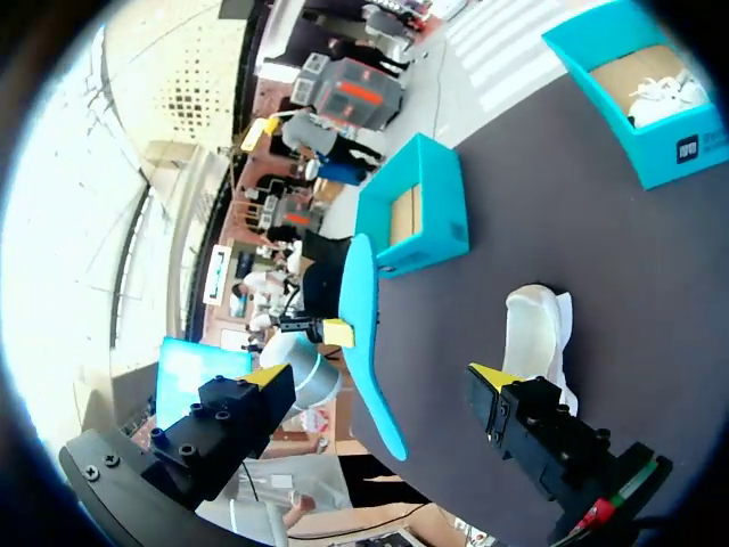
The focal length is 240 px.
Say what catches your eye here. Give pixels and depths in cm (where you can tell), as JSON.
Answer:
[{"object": "shoe", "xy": [540, 324], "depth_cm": 27.4}, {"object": "shoebox", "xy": [417, 217]}, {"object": "insole", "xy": [369, 341], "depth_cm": 19.8}]

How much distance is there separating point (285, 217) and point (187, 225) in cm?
308.6

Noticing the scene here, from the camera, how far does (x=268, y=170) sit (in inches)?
241.76

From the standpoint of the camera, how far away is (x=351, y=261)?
0.803ft

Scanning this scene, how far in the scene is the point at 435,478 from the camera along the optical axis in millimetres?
439

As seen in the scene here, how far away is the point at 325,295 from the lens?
0.323 meters

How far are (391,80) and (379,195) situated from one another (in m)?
3.135

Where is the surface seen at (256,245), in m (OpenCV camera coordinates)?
(-3.729, -1.054, 6.525)

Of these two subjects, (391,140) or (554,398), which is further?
(391,140)

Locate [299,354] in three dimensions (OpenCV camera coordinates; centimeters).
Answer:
(-15.8, 14.4, 43.2)

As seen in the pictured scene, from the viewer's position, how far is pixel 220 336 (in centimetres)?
556.1

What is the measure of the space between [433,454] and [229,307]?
22.959 feet

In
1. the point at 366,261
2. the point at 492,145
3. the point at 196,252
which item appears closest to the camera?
the point at 366,261

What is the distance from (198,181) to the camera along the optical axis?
4743 millimetres

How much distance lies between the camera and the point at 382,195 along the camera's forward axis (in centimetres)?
82.5

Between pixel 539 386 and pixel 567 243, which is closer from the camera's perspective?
pixel 539 386

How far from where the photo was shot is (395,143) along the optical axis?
2.750 metres

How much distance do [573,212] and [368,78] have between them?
132.24 inches
